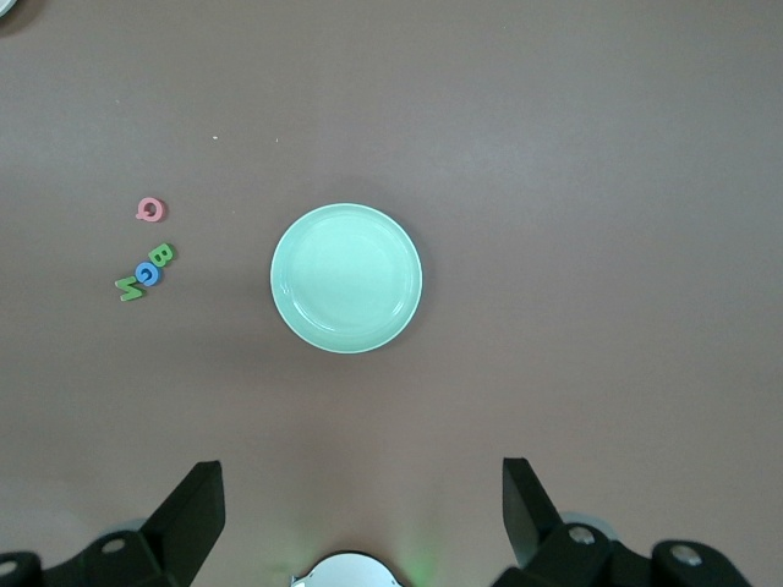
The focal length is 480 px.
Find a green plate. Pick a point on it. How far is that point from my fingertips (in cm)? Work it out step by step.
Where the fingertips would meet: pixel (362, 467), depth ~ 16.4 cm
Green plate: pixel (346, 265), depth ~ 63.8 cm
Forward = object depth - fingertip depth = 63.8 - 16.4 = 47.4 cm
Right of the fingertips ~ -5.3 cm
Down from the fingertips ~ -9.9 cm
Distance = sqrt(forward**2 + right**2 + down**2) = sqrt(47.4**2 + (-5.3)**2 + (-9.9)**2) = 48.7 cm
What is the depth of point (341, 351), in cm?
63.8
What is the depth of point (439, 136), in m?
0.61
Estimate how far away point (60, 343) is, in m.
0.67
